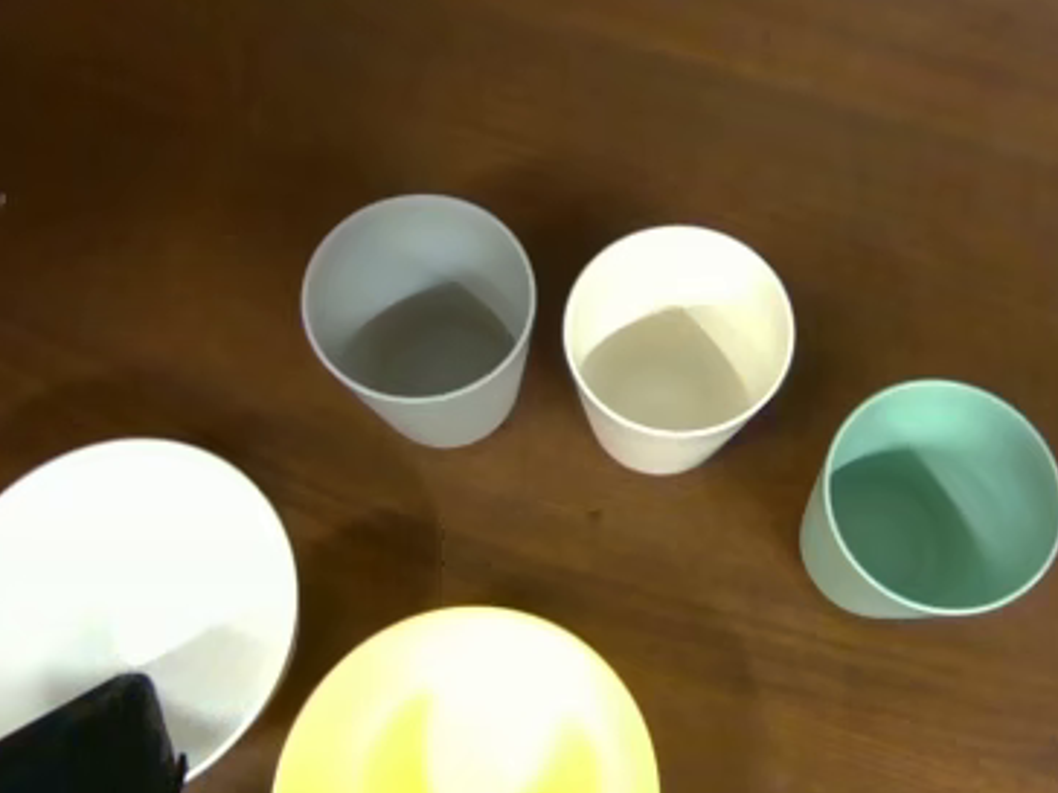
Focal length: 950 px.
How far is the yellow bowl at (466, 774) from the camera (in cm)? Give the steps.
True size ≈ 12.1 cm
Edge pixels: (280, 758), (655, 758)
Apparent size = 655 - 280 = 375 px
Depth = focal length * true size / apparent size = 950 * 12.1 / 375 = 30.7 cm
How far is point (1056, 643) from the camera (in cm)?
36.7
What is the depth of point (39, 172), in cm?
42.1
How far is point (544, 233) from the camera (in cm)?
42.3
